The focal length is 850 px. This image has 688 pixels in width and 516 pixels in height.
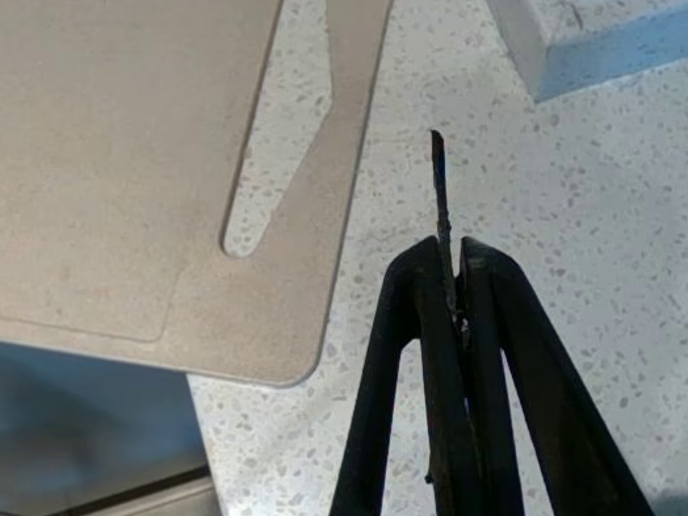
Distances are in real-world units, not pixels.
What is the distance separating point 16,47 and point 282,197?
14.2cm

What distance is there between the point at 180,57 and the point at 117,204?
0.073 m

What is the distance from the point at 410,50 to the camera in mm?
372

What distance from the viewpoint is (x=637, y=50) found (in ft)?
1.143

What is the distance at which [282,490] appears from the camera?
11.68 inches

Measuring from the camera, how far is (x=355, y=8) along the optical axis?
38.0 centimetres

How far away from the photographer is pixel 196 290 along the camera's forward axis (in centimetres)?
33.1

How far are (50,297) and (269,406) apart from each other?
0.098m

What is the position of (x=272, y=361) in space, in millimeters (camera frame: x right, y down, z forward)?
(-27, 39, 317)

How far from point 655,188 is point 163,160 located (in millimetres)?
202

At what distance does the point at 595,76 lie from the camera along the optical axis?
35.7 cm

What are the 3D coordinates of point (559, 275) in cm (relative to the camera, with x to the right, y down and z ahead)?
(8.4, 0.7, 33.0)

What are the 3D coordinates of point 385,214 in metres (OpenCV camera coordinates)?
(0.016, -0.017, 0.341)

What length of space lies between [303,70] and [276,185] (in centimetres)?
5.6

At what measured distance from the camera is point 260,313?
0.325m

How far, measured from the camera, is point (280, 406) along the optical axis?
0.310 m

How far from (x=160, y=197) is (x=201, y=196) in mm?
17

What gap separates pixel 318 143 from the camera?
0.353 m
